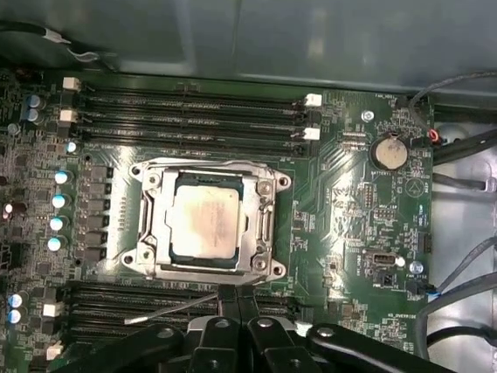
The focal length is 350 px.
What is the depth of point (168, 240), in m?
0.211
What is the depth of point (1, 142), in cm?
22.2
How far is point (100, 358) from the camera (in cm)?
9.1
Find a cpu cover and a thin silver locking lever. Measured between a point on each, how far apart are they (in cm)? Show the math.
Cpu cover: at (265, 217), depth ≈ 21.3 cm
Thin silver locking lever: at (167, 310), depth ≈ 21.0 cm
Offset in the image plane ≈ 8.3 cm
Depth offset = 21.3 − 21.0 = 0.3 cm
Total distance = √(offset in the image plane² + depth offset²) = √(8.3² + 0.3²) = 8.3 cm
